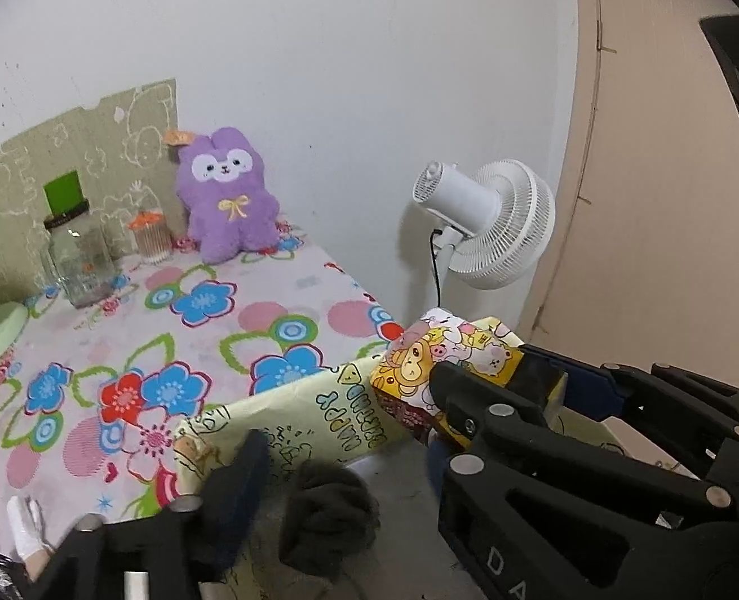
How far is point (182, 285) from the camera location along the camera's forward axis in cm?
40.5

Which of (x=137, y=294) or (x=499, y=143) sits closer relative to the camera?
(x=137, y=294)

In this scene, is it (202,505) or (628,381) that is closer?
(202,505)

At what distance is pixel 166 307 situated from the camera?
0.366 meters

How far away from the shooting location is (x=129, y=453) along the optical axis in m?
0.206

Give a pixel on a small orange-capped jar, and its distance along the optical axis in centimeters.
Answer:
(151,236), 43.8 centimeters

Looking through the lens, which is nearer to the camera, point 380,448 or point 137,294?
point 380,448

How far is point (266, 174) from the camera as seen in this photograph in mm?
573

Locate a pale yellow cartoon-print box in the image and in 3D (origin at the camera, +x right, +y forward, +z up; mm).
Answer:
(342, 410), at (-14, 171, -57)

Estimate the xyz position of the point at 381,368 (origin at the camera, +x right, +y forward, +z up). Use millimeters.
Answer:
(5, 146, -29)

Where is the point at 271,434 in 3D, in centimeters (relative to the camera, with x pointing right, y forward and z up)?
(-4.8, 15.6, -6.5)

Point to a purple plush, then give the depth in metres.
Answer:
(226, 197), 0.435 metres

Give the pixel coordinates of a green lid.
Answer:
(64, 194)

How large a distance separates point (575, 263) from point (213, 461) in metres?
1.149

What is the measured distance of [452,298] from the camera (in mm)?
1062

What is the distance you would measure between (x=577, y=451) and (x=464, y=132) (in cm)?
82.9

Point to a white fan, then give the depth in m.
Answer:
(489, 225), 0.639 m

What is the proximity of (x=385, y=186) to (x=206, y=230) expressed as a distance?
411 millimetres

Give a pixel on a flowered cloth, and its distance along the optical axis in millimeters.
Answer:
[116, 360], 288 millimeters

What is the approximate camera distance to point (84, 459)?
0.628 ft

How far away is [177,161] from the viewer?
1.555 feet

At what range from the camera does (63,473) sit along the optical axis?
0.576 ft

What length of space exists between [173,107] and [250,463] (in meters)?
0.561
